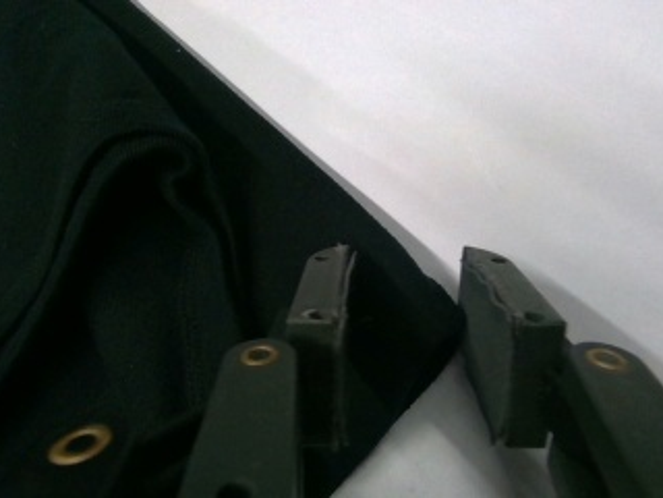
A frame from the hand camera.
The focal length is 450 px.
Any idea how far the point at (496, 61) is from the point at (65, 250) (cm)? Approximately 13.0cm.
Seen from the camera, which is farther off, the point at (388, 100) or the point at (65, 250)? The point at (388, 100).
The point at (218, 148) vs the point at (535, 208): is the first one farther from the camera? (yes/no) Yes.
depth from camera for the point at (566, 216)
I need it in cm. Approximately 11.1cm.
